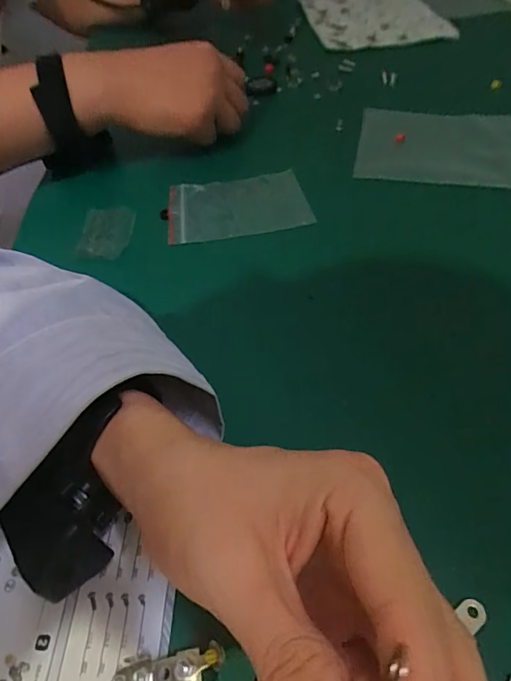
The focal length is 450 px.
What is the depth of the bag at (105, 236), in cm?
36.4
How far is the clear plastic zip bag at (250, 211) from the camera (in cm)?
37.4
